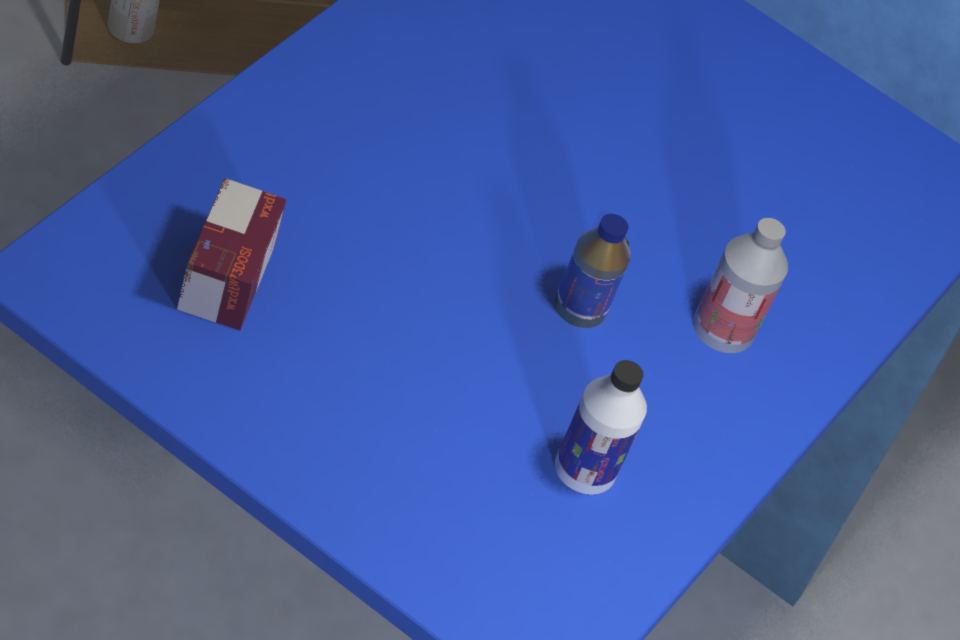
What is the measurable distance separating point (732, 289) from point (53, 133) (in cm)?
159.3

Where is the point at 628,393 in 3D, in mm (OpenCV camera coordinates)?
(145, 72, 2458)

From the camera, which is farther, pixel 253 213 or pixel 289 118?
pixel 289 118

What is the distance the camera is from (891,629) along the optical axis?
12.086 feet

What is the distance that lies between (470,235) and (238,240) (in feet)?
0.979

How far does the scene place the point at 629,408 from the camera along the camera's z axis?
8.085 feet

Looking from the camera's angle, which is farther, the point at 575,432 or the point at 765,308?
the point at 765,308

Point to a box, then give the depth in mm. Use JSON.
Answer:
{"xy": [231, 254], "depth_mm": 2542}

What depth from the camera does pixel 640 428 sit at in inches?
103.26

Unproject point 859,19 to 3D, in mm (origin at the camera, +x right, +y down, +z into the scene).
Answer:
(453, -359, 3006)

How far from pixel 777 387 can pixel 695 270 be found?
0.171 meters

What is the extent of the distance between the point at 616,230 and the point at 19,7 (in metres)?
1.763

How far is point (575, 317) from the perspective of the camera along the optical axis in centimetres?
268.2

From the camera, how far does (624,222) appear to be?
8.580 ft

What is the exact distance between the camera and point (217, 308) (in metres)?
2.563

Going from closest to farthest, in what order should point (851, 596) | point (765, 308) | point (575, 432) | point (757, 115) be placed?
point (575, 432), point (765, 308), point (757, 115), point (851, 596)

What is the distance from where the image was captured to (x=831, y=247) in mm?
2857

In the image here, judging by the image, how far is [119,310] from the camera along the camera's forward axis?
2.562 metres
